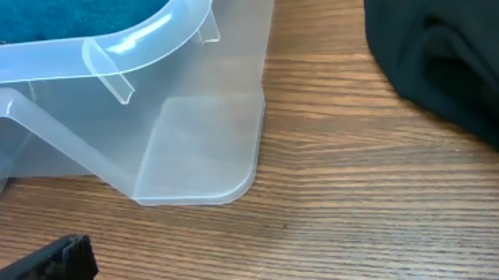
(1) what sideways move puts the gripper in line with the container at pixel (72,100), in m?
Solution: Left 0.085 meters
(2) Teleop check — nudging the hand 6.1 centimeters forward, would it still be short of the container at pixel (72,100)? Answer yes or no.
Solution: Yes
